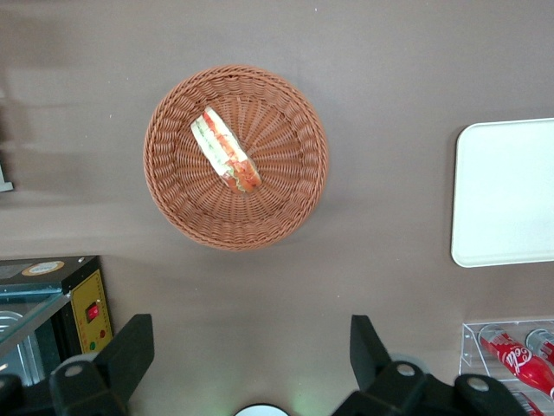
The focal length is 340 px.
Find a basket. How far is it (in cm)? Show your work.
Pixel: (183, 209)
Edge pixels: (235, 66), (235, 250)
Size in pixels = 250 - 66 = 184 px
Actual size ≈ 29.0 cm
Distance = focal length · actual size / size in pixels = 340 · 29.0 / 184 = 53.6 cm
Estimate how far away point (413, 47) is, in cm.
55.3
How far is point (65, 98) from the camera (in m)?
0.56
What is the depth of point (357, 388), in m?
0.71
